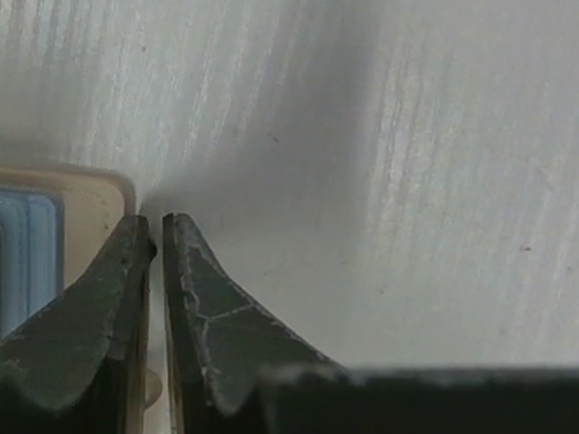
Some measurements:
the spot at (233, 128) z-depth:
6 inches
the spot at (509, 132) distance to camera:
6 inches
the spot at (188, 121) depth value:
6 inches
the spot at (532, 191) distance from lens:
6 inches
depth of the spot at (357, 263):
6 inches
